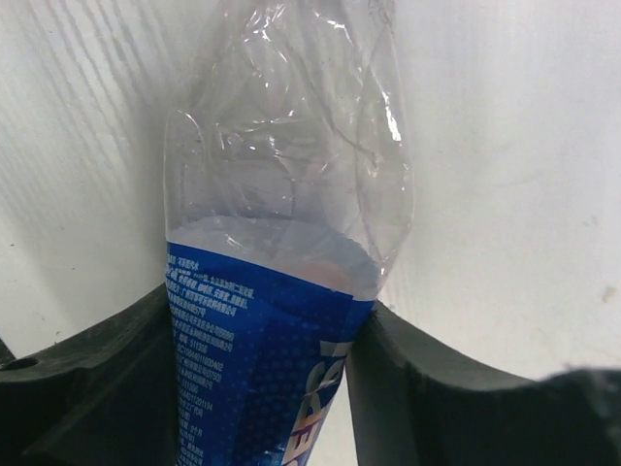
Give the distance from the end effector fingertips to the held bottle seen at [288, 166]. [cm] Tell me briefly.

4.3cm.

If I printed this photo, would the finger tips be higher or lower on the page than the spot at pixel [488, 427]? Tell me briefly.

In the photo, the finger tips appear higher than the spot at pixel [488, 427].

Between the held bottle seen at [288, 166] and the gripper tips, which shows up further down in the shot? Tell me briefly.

In the shot, the gripper tips appear further down.

